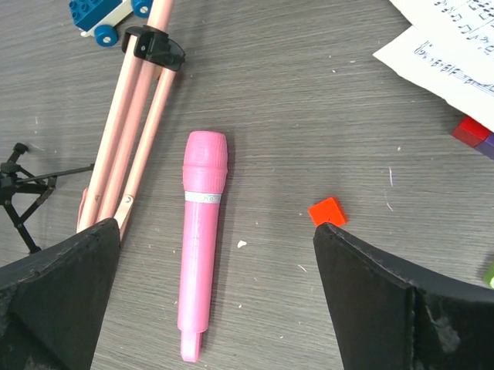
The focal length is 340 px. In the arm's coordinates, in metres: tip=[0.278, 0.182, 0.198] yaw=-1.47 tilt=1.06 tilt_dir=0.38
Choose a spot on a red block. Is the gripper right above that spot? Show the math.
Red block: at (326, 210)
Where the gripper would land: (306, 228)
Offset right in the picture: about 0.024 m
Offset up in the picture: about 0.015 m
Picture right, in the arm's axes = (cos(yaw), sin(yaw)) = (cos(-1.47), sin(-1.47)) = (0.101, -0.995)
Picture up, in the arm's axes = (-sin(yaw), cos(yaw)) = (0.995, 0.101)
Move = offset right * picture right + offset up * picture up = 0.024 * (0.101, -0.995) + 0.015 * (0.995, 0.101) = (0.017, -0.022) m
New position = tip + move = (0.278, 0.182) + (0.017, -0.022) = (0.295, 0.160) m
Distance to move = sqrt(0.017^2 + (-0.022)^2) = 0.028 m
Lined up (within 0.02 m)? 0.028 >= 0.02, so no
